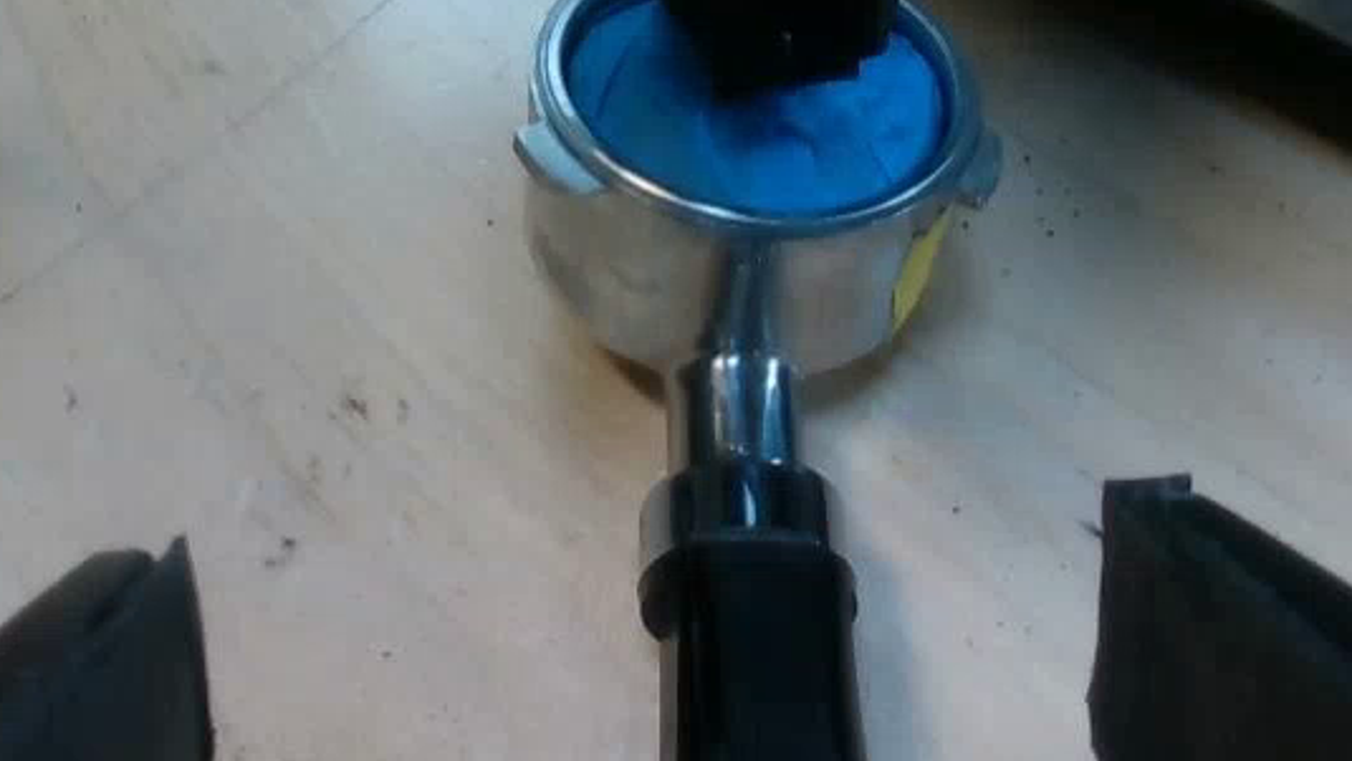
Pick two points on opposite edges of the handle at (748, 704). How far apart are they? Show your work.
True size ≈ 2.2 cm
Endpoints: (663, 712), (854, 696)
Size in the image = √((854 − 663)² + (712 − 696)²) = 192 px
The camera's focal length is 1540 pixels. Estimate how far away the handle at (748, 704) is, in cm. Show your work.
Depth = focal length × true size / size in the image = 1540 × 2.2 / 192 = 17.6 cm
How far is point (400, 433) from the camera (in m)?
0.22
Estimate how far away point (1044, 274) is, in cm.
23.5
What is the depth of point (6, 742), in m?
0.08
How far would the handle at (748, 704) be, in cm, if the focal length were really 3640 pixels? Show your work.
Depth = focal length × true size / size in the image = 3640 × 2.2 / 192 = 41.7 cm
